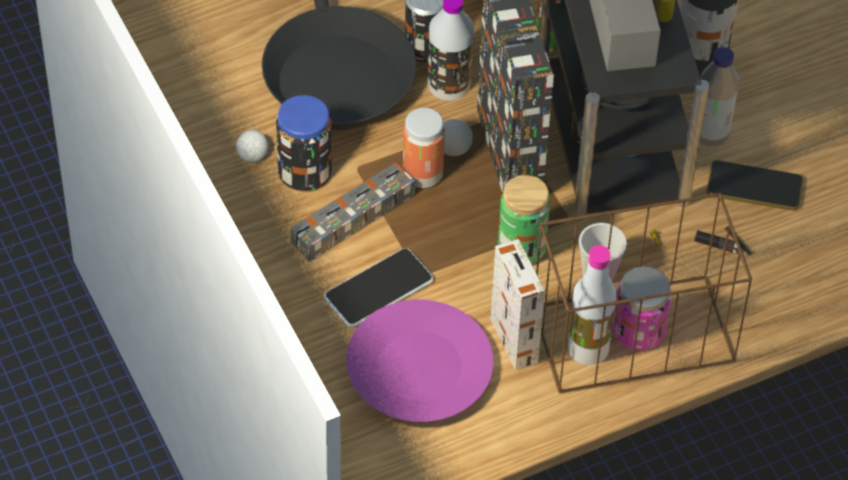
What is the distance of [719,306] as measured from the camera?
393.2 centimetres

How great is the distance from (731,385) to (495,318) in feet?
1.17

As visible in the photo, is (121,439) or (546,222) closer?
(546,222)

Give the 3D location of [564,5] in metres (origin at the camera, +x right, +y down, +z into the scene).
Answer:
(0.216, -0.360, 4.085)

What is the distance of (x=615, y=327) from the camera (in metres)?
3.88

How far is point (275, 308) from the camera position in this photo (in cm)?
349.4

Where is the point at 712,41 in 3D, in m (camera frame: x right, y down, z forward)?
(0.447, -0.308, 4.129)

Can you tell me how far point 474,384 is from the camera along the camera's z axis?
12.543ft

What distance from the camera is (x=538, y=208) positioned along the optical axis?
3.86m

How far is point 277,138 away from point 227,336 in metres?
0.36

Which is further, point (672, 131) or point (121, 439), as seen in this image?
point (121, 439)

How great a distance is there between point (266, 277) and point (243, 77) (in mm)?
389

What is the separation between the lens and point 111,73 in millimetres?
3884

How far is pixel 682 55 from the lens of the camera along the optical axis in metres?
3.86

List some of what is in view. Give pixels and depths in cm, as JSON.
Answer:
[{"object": "bottle", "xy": [592, 318], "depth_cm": 377.1}, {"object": "ball", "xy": [457, 137], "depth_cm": 404.7}]

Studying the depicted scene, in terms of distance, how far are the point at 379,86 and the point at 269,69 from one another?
0.570ft

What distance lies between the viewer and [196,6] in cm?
426.2
